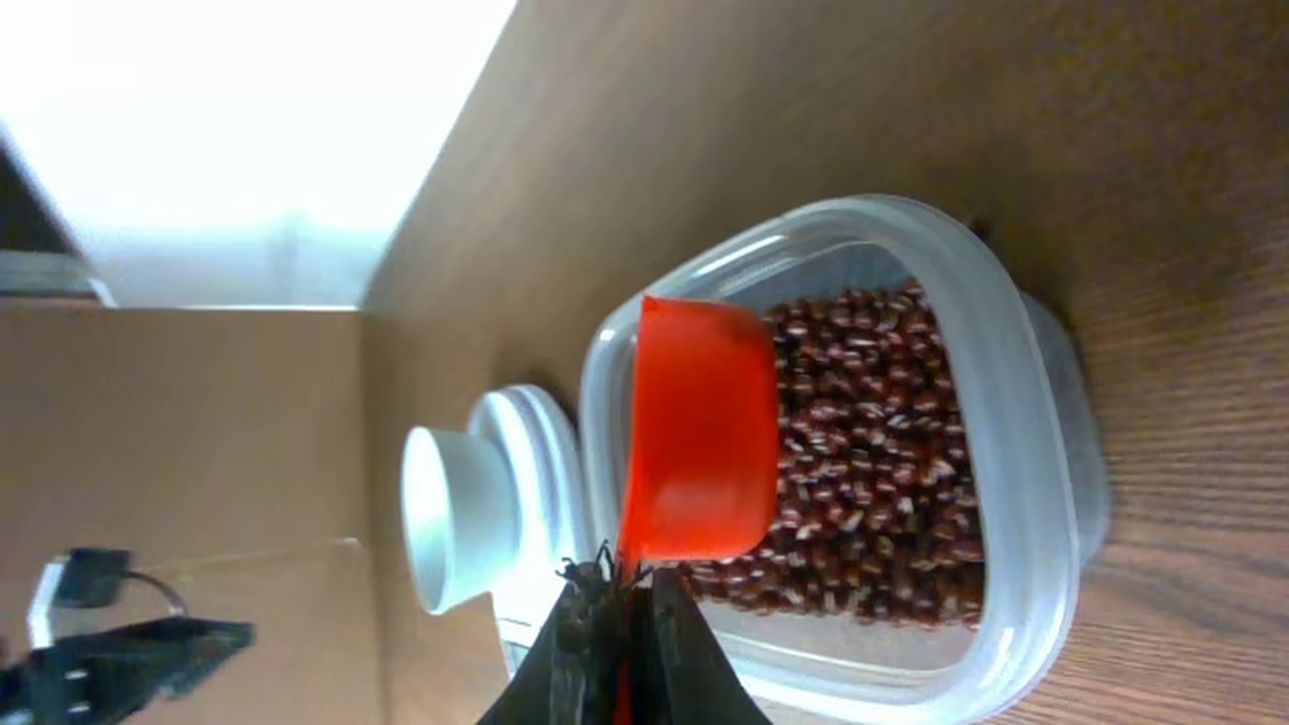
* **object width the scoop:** 28 mm.
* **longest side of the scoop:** 50 mm.
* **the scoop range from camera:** 122 mm.
